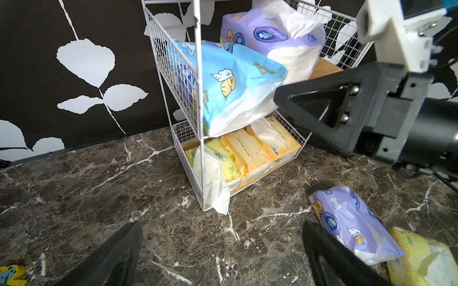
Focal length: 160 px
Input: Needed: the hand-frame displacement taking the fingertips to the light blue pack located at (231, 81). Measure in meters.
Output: 0.007 meters right, 0.061 meters up, 0.121 meters forward.
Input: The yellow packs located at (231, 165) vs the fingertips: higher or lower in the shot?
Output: Higher.
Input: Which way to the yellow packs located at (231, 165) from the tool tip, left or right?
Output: Right.
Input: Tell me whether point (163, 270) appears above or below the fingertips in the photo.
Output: Below.
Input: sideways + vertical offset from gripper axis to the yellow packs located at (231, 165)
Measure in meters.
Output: 0.014 meters right, 0.124 meters down.
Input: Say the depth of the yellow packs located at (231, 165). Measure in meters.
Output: ~0.360 meters.
